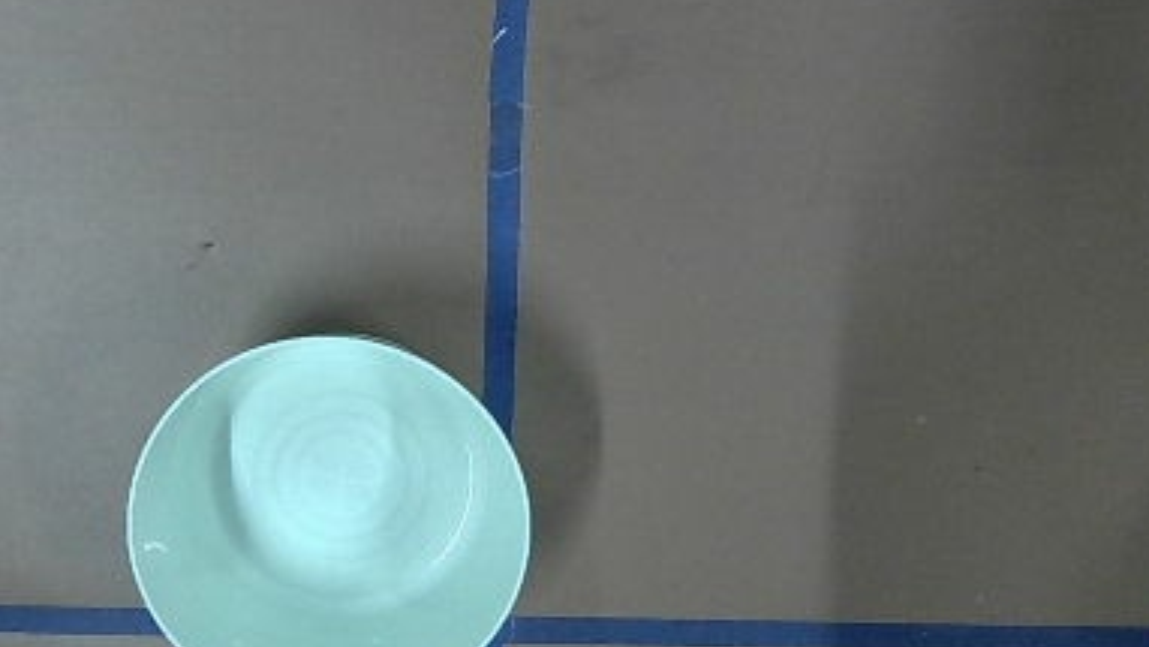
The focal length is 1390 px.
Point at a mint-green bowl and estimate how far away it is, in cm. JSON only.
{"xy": [326, 501], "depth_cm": 45.0}
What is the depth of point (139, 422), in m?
0.446
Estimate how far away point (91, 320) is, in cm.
43.8
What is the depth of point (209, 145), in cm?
42.7
